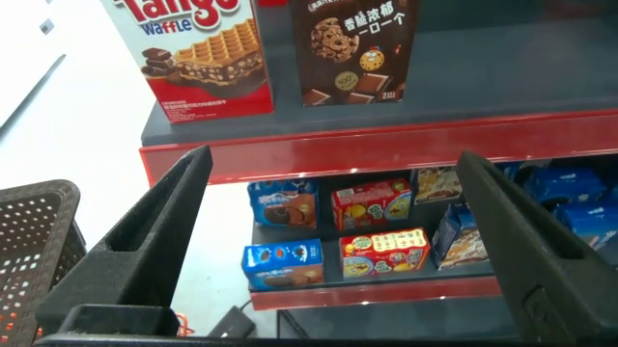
What's the end-to-end length of the orange box near <370, 203>?
Options: 0.152 m | 0.304 m
=> 0.152 m
From the camera's point of view, which is nearer: the dark basket or the orange box near <370, 203>?
Options: the dark basket | the orange box
=> the dark basket
